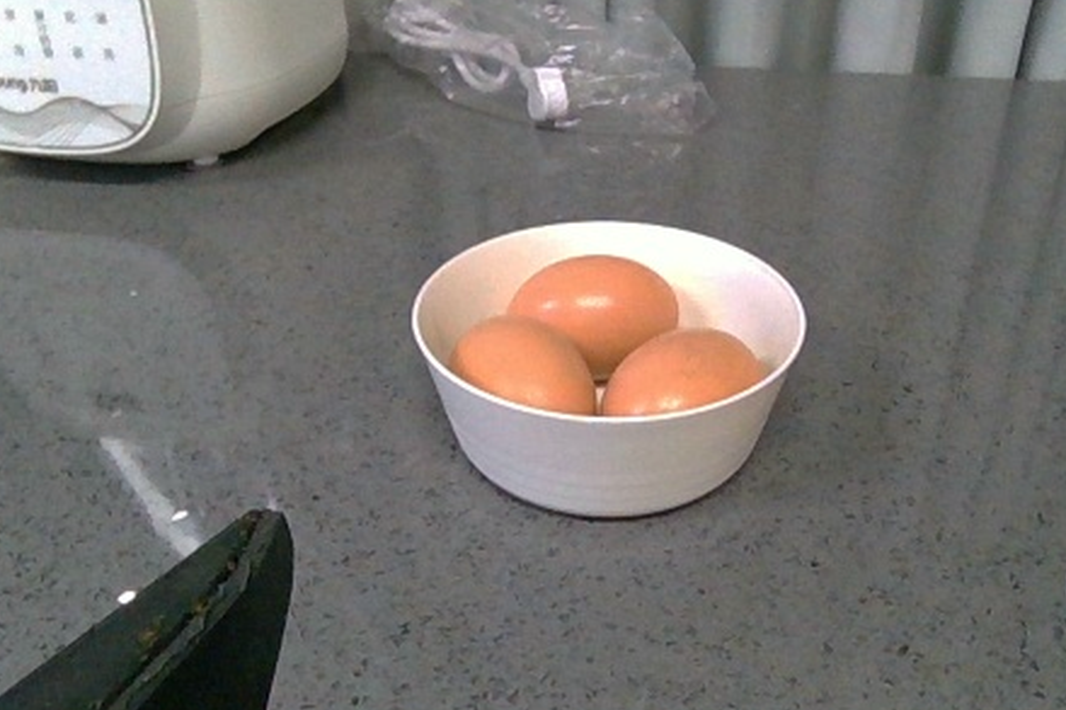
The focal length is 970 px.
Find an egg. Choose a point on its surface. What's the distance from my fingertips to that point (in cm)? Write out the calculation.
Where the fingertips would meet: at (664, 543), depth ~ 10.0 cm
Egg: at (686, 369), depth ~ 27.0 cm
Ahead = object depth - fingertip depth = 27.0 - 10.0 = 17.0 cm
Right of the fingertips ~ 2.0 cm
Down from the fingertips ~ -1.1 cm
Total distance = sqrt(ahead**2 + right**2 + down**2) = sqrt(17.0**2 + 2.0**2 + (-1.1)**2) = 17.2 cm
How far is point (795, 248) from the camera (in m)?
0.445
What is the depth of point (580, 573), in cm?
26.4
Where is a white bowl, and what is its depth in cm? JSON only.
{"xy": [589, 466], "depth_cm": 26.0}
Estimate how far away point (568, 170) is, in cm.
52.4
